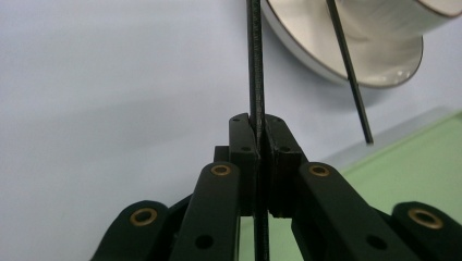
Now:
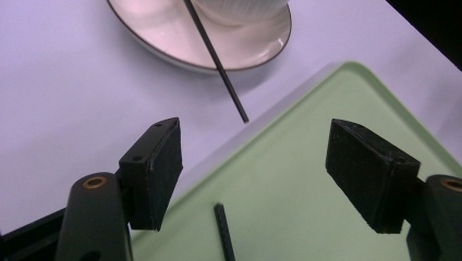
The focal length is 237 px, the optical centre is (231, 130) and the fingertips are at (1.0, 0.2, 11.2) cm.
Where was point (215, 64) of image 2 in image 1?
[346, 72]
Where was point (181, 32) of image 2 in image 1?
[307, 31]
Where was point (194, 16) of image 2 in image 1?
[333, 17]
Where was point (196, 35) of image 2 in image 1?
[321, 37]
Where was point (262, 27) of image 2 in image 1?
[384, 48]
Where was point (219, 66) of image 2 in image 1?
[352, 76]
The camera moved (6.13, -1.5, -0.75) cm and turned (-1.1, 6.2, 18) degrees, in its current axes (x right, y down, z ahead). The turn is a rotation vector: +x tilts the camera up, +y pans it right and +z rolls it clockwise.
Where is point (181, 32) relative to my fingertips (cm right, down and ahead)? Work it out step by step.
In image 1: (307, 31)
Lens distortion: small
With the camera's turn undone = (307, 31) rotated by (1.1, -6.2, -18) degrees = (246, 13)
Disparity in x = 246 − 181 = 65 px
Pixels from centre = 246 − 231 = 15 px
Depth = (focal length × move right − pixels from centre × move ahead) ÷ disparity = (237 × 6.13 − 15 × (-0.75)) ÷ 65 = (1452.81 − (-11.25)) ÷ 65 = 1464.06 ÷ 65 = 22.5 cm
Right of the camera = (x − centre x) × depth ÷ focal length = (181 − 231) × 22.5 ÷ 237 = -4.7 cm
Down from the camera = (y − centre y) × depth ÷ focal length = (32 − 130) × 22.5 ÷ 237 = -9.3 cm
Offset = (right, down, depth) − fingertips = (-4.7, -9.3, 22.5) − (1.0, 0.2, 11.2) = (-5.7, -9.5, 11.3) cm
If I closed now, would that point be between the fingertips? no
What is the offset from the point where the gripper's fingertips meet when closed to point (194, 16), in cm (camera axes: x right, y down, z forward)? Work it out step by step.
In image 1: (333, 17)
Lens distortion: small
With the camera's turn undone = (333, 17) rotated by (1.1, -6.2, -18) degrees = (266, -7)
Disparity in x = 266 − 194 = 72 px
Pixels from centre = 266 − 231 = 35 px
Depth = (focal length × move right − pixels from centre × move ahead) ÷ disparity = (237 × 6.13 − 35 × (-0.75)) ÷ 72 = (1452.81 − (-26.25)) ÷ 72 = 1479.06 ÷ 72 = 20.5 cm
Right of the camera = (x − centre x) × depth ÷ focal length = (194 − 231) × 20.5 ÷ 237 = -3.2 cm
Down from the camera = (y − centre y) × depth ÷ focal length = (16 − 130) × 20.5 ÷ 237 = -9.9 cm
Offset = (right, down, depth) − fingertips = (-3.2, -9.9, 20.5) − (1.0, 0.2, 11.2) = (-4.2, -10.1, 9.3) cm
If I closed now, would that point be between the fingertips? no
